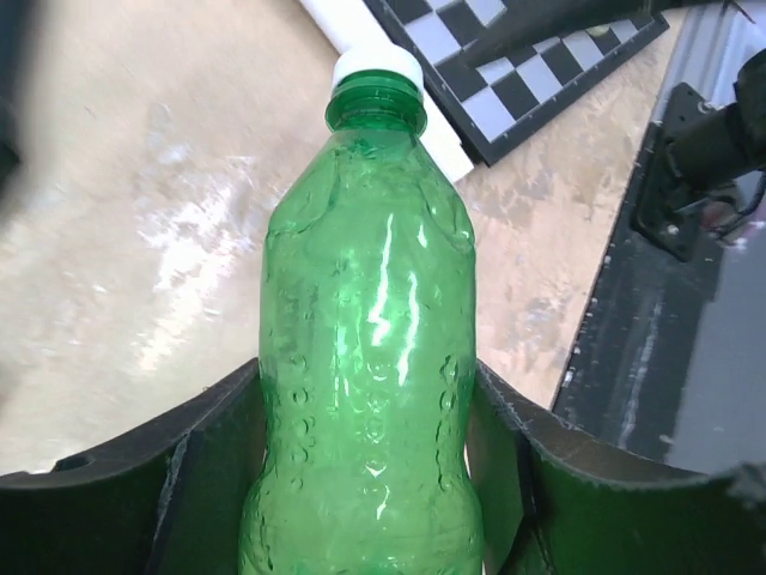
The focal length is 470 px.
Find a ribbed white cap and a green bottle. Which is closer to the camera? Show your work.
Ribbed white cap: pixel (384, 54), depth ≈ 13.7 cm
Green bottle: pixel (363, 491), depth ≈ 9.7 cm
Depths: 9.7 < 13.7
Closer: green bottle
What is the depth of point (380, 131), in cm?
13.0
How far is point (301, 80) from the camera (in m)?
0.327
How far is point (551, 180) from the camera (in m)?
0.397
